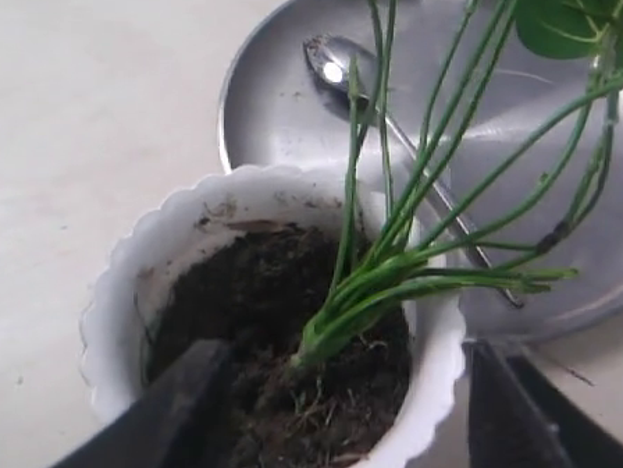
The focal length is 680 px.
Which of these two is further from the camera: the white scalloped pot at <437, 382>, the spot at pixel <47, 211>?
the spot at pixel <47, 211>
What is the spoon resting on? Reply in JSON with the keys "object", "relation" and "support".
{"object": "spoon", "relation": "on", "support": "metal plate"}
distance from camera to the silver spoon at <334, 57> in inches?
15.6 inches
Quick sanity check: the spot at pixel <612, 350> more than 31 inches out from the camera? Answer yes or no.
no
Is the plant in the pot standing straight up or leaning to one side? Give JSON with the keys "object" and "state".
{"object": "plant", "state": "leaning to one side"}
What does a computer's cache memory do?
It keeps frequently used data close to the processor so it can be reached quickly.
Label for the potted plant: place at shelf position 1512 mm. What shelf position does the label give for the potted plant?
1512 mm
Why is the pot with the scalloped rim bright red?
It isn't red; it's white.
